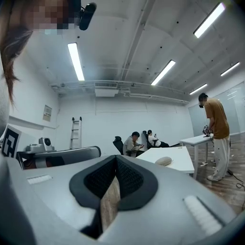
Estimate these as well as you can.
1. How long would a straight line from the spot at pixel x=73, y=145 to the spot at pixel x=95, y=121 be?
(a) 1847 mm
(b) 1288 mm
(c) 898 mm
b
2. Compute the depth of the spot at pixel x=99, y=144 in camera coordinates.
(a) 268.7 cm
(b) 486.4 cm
a
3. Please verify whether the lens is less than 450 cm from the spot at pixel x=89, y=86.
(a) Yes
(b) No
a
